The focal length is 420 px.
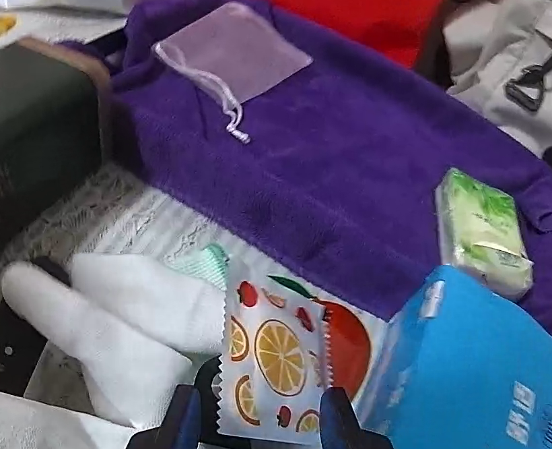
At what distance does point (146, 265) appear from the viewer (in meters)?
0.141

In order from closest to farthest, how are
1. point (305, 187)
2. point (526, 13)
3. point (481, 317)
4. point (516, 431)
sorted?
1. point (516, 431)
2. point (481, 317)
3. point (305, 187)
4. point (526, 13)

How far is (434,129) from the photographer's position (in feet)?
1.042

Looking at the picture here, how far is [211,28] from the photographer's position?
0.984 feet

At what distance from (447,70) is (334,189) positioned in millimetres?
231

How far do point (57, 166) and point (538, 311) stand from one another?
260 mm

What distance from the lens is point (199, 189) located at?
0.660ft

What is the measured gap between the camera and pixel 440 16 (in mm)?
327

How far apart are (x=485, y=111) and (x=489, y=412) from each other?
0.912 feet

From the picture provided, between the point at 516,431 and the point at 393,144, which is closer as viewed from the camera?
the point at 516,431

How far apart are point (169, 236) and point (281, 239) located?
0.054m

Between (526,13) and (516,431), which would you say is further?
(526,13)

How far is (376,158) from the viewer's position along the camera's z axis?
0.901ft

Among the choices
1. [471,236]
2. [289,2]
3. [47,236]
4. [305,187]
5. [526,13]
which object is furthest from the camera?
[289,2]

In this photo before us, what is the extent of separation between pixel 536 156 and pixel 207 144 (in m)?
0.277

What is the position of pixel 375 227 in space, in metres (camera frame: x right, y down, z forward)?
(0.056, 0.001, 0.229)

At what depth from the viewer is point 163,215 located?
204mm

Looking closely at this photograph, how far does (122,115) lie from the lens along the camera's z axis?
0.196 m

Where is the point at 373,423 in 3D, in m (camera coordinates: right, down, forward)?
(0.032, 0.063, 0.120)

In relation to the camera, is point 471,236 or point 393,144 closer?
point 471,236

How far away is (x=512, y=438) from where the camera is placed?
10.4cm

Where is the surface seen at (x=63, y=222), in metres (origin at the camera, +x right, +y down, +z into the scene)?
(-0.105, -0.004, 0.187)

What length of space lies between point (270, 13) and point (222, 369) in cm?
31.4
